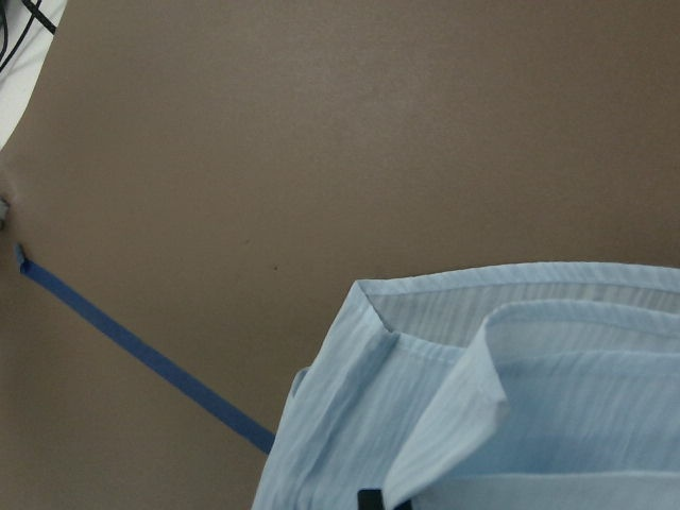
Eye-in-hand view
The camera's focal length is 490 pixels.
> Let me know the depth of the point at (320, 145).
Roughly 23.0 cm from the viewpoint.
> distance camera the point at (69, 285)
28.4 cm or so.
> Does the point at (492, 114) lie beyond 30 cm of the camera?
nope
> Tell which is farther away: the point at (22, 452) or the point at (613, 339).
The point at (22, 452) is farther.
> Looking at this photo, what's the depth of the point at (466, 259)?
Roughly 19.8 cm.
> camera to the point at (575, 90) distance pls
Maybe 18.9 cm.
